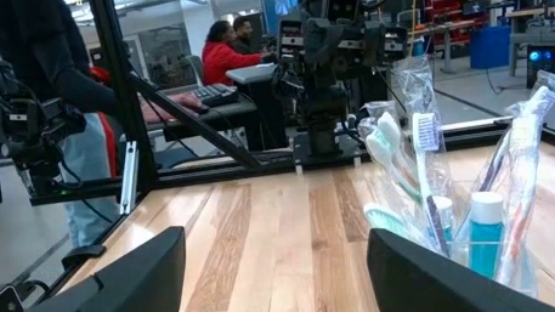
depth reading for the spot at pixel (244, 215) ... 60.6 cm.
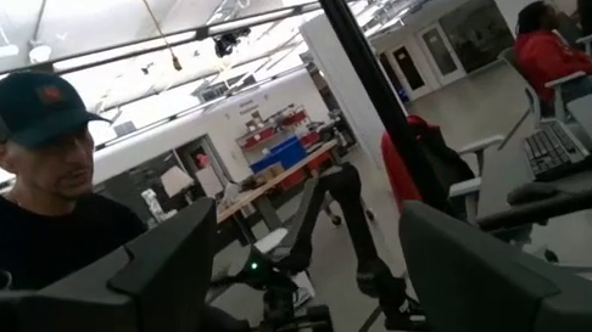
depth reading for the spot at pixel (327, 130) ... 540.4 cm.
